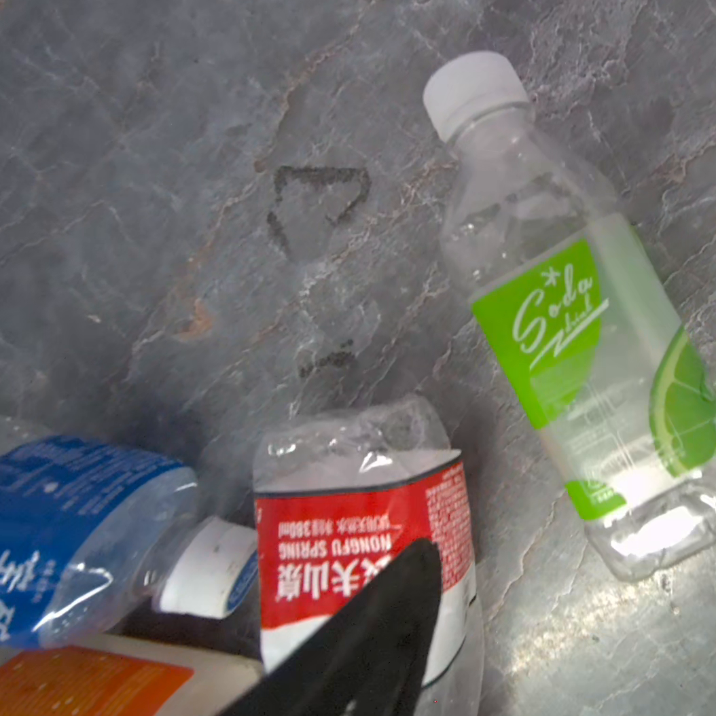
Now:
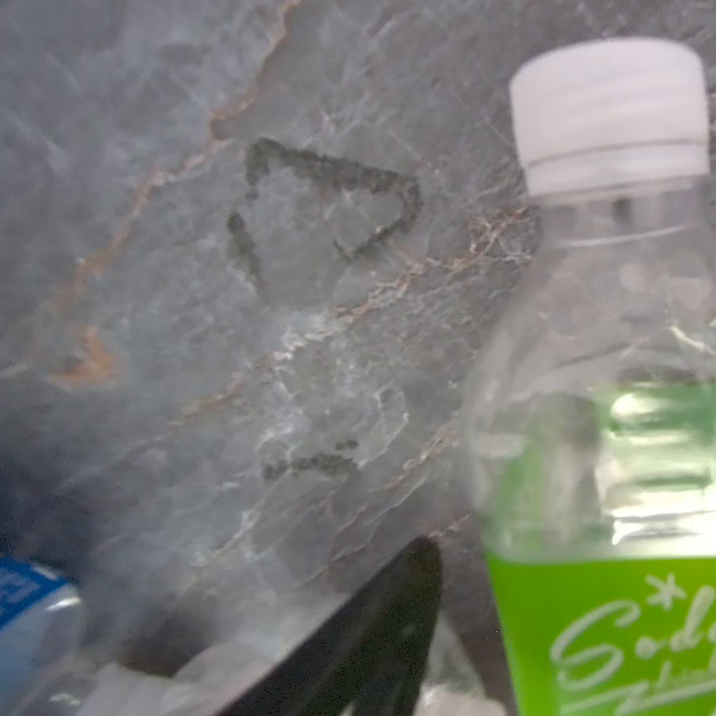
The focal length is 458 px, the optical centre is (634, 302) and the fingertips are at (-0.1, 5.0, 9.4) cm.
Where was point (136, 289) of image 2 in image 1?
[220, 270]
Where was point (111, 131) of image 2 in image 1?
[203, 181]
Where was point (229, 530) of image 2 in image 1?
[282, 419]
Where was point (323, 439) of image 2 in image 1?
[332, 343]
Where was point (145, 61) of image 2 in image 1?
[218, 139]
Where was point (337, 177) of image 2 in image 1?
[323, 178]
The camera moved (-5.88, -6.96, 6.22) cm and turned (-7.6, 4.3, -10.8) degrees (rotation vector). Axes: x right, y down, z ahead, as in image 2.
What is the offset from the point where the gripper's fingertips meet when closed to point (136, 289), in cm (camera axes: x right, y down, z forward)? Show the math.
Match in image 1: (220, 270)
Lens distortion: small
Without the rotation = (220, 270) rotated by (7.6, -4.3, 10.8) degrees = (159, 114)
Shift in y = 114 − 289 = -175 px
Pixels from centre = 114 − 302 = -188 px
Depth = (focal length × move down − pixels from centre × move ahead) ÷ shift = (458 × (-6.96) − (-188) × 6.22) ÷ (-175) = (-3187.68 − (-1169.36)) ÷ (-175) = -2018.32 ÷ (-175) = 11.5 cm
Right of the camera = (x − centre x) × depth ÷ focal length = (136 − 634) × 11.5 ÷ 458 = -12.5 cm
Down from the camera = (y − centre y) × depth ÷ focal length = (289 − 302) × 11.5 ÷ 458 = -0.3 cm
From the fingertips = (right, down, depth) − fingertips = (-12.5, -0.3, 11.5) − (-0.1, 5.0, 9.4) = (-12.4, -5.3, 2.1) cm
Between the fingers? no
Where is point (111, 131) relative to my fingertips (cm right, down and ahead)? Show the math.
Match in image 1: (203, 181)
Lens distortion: small
Without the rotation = (203, 181) rotated by (7.6, -4.3, 10.8) degrees = (145, 5)
Shift in y = 5 − 131 = -126 px
Pixels from centre = 5 − 302 = -297 px
Depth = (focal length × move down − pixels from centre × move ahead) ÷ shift = (458 × (-6.96) − (-297) × 6.22) ÷ (-126) = (-3187.68 − (-1847.34)) ÷ (-126) = -1340.34 ÷ (-126) = 10.6 cm
Right of the camera ≈ -12.1 cm
Down from the camera ≈ -3.7 cm
From the fingertips = (right, down, depth) − fingertips = (-12.1, -3.7, 10.6) − (-0.1, 5.0, 9.4) = (-12.0, -8.7, 1.2) cm
Between the fingers? no
